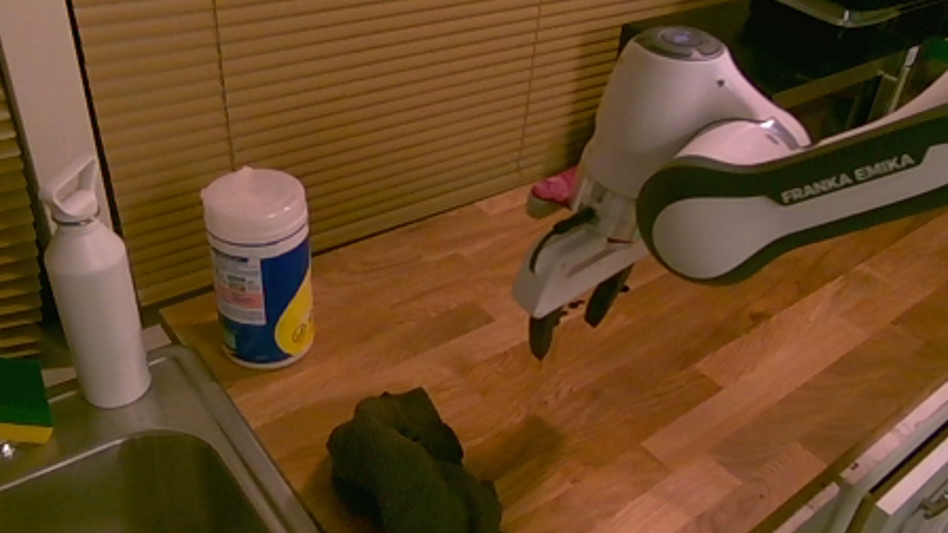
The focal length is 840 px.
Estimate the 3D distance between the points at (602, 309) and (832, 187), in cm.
38.7
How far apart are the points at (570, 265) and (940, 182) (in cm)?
30.3
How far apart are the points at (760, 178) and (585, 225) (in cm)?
19.9
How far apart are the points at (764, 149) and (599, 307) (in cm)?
32.2
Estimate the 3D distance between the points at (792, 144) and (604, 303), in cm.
30.6
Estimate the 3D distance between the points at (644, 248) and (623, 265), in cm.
3.0
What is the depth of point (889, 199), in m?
0.532
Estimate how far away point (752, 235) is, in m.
0.576
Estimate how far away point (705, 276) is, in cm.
60.6
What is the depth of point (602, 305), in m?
0.896
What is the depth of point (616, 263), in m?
0.803
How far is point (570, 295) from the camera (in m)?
0.771
